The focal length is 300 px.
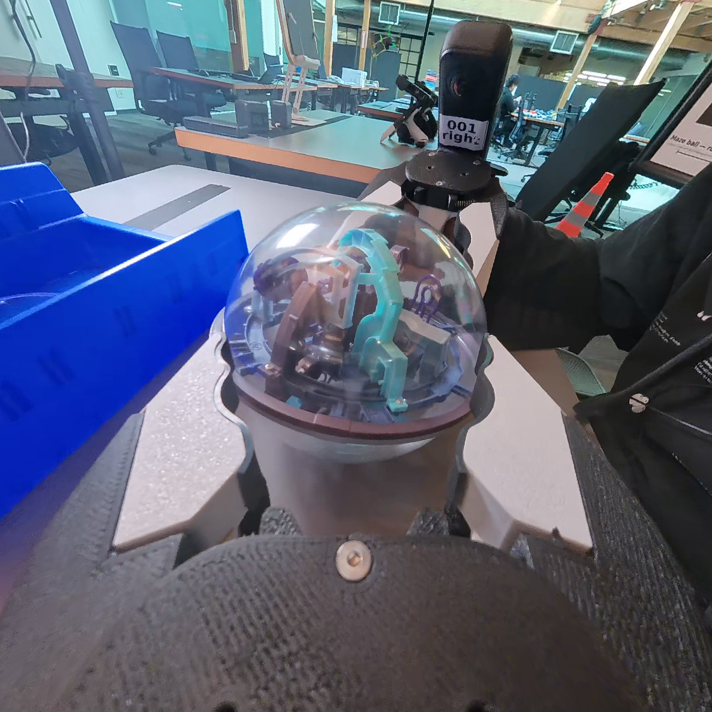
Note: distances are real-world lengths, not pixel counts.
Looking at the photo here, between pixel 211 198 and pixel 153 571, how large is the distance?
25.85 inches

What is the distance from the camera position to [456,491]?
0.248ft

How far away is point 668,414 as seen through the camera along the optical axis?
0.722 feet

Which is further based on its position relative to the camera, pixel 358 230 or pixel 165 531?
pixel 358 230

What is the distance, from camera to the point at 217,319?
0.521 feet

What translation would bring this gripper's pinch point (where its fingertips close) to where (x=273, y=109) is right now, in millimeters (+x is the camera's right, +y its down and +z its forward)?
(-230, -675, 683)

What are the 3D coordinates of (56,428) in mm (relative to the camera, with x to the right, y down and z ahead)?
(-177, 43, 176)

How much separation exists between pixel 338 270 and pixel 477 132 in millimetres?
210

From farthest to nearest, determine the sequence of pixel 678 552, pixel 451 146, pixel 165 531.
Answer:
pixel 451 146 → pixel 678 552 → pixel 165 531

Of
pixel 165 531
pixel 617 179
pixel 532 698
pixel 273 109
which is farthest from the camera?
pixel 617 179

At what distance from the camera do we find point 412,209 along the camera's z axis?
0.27 meters

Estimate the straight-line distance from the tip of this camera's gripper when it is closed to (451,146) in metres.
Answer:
0.22

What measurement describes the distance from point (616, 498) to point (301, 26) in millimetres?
1350

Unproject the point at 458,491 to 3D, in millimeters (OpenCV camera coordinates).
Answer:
(25, 33, 74)

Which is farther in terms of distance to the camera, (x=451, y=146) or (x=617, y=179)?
(x=617, y=179)

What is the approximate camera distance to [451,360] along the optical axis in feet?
0.42

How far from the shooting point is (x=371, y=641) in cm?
4.2

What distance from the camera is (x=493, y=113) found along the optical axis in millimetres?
224

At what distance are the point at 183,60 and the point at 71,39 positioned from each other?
4.71m

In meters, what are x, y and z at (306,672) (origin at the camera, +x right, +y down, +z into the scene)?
(-0.007, 0.042, 0.039)

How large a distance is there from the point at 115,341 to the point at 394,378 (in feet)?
0.62

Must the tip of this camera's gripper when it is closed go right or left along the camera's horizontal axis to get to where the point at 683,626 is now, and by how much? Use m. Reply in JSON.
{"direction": "right", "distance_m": 0.051}

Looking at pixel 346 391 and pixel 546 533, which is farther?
pixel 346 391

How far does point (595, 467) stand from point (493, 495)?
1.10 inches

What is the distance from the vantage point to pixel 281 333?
12.1 centimetres

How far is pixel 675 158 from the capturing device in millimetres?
561

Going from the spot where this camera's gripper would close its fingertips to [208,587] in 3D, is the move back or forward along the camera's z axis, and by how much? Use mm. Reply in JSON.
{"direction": "back", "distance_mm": 106}
